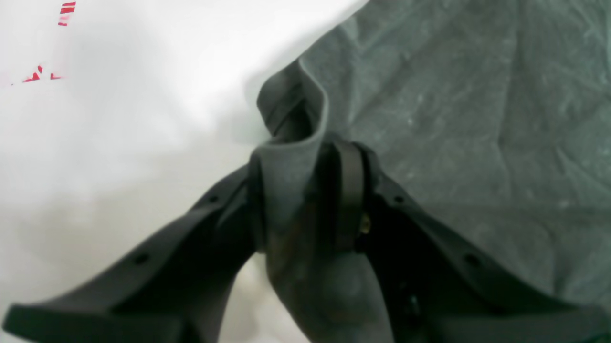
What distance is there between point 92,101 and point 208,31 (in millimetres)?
69

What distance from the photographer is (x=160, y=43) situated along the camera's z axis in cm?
13.1

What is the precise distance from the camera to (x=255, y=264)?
123 millimetres

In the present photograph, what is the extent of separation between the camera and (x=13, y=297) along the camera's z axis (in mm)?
127

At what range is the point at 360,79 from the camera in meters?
0.128

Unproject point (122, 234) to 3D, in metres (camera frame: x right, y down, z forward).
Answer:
(-0.092, 0.029, 0.126)

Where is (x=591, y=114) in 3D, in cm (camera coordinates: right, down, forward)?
(15.0, -3.2, 13.6)

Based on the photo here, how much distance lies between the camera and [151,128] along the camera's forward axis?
0.421 ft

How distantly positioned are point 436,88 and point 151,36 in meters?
0.149

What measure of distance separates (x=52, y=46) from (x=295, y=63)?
0.132m

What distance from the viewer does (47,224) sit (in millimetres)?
129

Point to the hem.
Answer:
(291, 156)

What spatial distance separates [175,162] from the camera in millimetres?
127

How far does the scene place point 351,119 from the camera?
12.7 centimetres
